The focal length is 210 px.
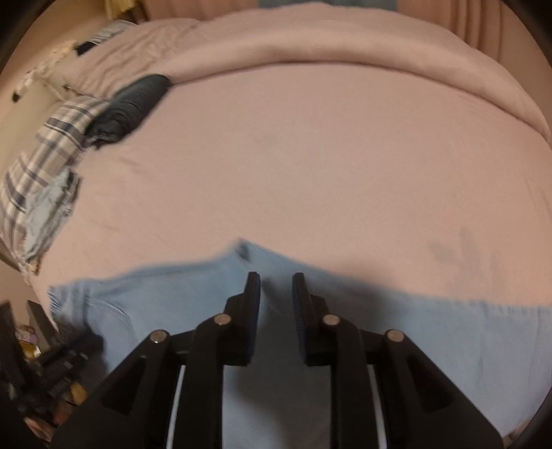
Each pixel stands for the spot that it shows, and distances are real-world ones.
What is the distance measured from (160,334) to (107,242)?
0.734 ft

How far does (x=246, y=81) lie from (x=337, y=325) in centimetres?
41.0

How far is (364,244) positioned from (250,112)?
0.237 meters

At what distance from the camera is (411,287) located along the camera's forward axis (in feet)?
0.449

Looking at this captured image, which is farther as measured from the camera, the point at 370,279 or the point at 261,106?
the point at 261,106

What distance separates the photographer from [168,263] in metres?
0.184

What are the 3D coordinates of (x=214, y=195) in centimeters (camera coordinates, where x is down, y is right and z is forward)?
(-2.9, -6.5, 21.3)

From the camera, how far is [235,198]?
0.208 metres

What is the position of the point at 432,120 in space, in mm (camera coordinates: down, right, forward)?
(-150, 227, 219)

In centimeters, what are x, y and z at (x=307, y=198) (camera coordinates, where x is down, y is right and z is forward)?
(-2.3, 2.8, 19.1)

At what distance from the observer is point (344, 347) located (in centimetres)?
6.5

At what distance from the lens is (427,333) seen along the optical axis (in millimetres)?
117

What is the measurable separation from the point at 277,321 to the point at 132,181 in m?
0.273

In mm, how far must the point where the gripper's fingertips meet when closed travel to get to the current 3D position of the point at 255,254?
50

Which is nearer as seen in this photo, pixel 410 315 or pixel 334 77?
pixel 410 315

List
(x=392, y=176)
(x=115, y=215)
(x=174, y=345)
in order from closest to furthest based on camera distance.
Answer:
1. (x=174, y=345)
2. (x=392, y=176)
3. (x=115, y=215)

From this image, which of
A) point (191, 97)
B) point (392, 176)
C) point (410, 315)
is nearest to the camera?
point (410, 315)

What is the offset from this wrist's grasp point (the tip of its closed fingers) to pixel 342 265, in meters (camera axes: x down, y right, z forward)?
(-0.004, 0.049, 0.028)

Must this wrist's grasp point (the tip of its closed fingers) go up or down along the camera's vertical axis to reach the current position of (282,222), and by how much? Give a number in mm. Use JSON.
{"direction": "up", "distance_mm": 37}

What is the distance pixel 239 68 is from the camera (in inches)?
14.18

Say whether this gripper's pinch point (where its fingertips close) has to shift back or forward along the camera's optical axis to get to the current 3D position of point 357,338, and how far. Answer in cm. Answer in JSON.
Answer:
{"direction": "back", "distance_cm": 6.1}

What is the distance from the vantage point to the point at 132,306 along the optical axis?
16.9 centimetres

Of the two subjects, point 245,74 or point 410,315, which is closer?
point 410,315

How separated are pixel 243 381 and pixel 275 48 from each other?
512 millimetres

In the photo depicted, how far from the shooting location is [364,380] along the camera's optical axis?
4.8 centimetres

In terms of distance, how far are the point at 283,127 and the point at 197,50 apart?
0.365m

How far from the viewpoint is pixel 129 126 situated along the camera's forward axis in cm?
31.1
